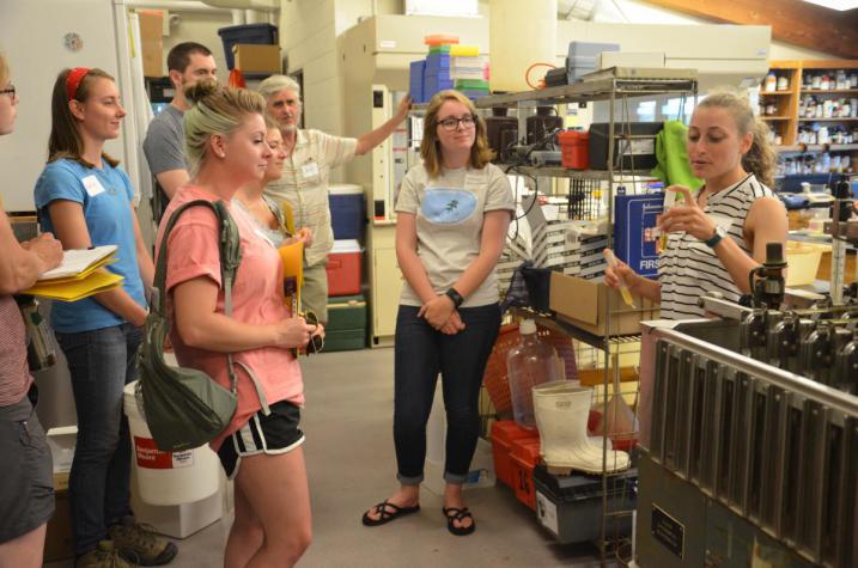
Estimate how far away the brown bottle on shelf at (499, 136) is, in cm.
355.5
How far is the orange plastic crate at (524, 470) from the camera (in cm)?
300.2
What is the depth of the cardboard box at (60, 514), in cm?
273.0
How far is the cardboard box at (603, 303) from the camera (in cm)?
265.4
